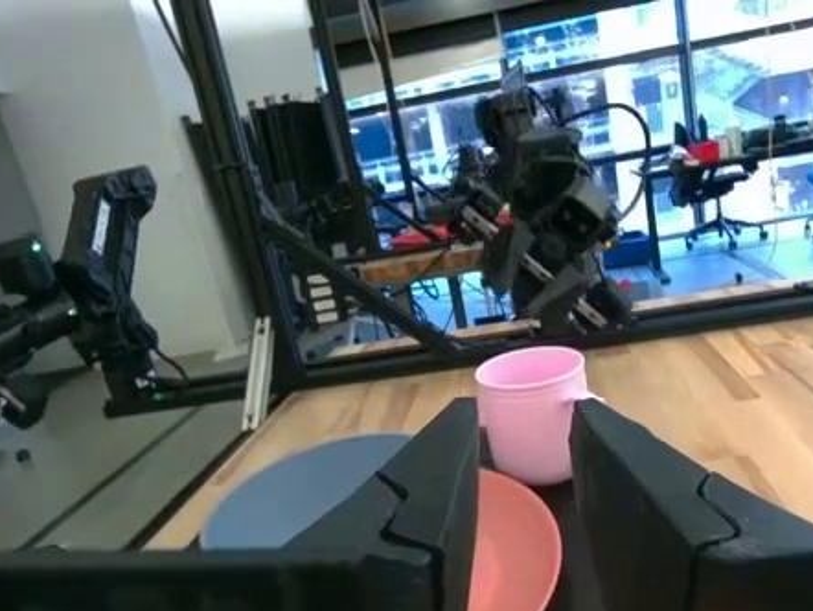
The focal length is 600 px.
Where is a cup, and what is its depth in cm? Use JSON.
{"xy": [534, 409], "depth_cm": 43.9}
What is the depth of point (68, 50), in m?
3.632
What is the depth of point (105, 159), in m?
3.740
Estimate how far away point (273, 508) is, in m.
0.392
